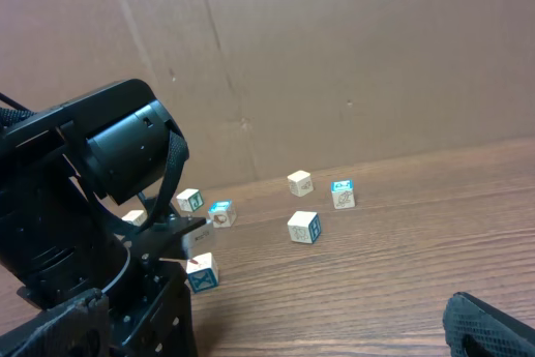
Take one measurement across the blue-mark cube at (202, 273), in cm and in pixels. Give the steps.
Actual span: about 4.1 cm
Endpoints: (197, 256), (207, 288)
Span in the image = sqrt((207 - 197)^2 + (288 - 256)^2) = 34 px
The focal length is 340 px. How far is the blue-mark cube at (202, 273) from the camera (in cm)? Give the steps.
Distance from the camera = focal length * actual span / span in the image = 340 * 4.1 / 34 = 41.0 cm
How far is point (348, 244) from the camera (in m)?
0.415
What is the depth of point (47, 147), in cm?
19.2
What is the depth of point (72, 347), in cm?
7.8
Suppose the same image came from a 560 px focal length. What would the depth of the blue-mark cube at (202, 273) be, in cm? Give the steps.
Distance from the camera = focal length * actual span / span in the image = 560 * 4.1 / 34 = 67.5 cm
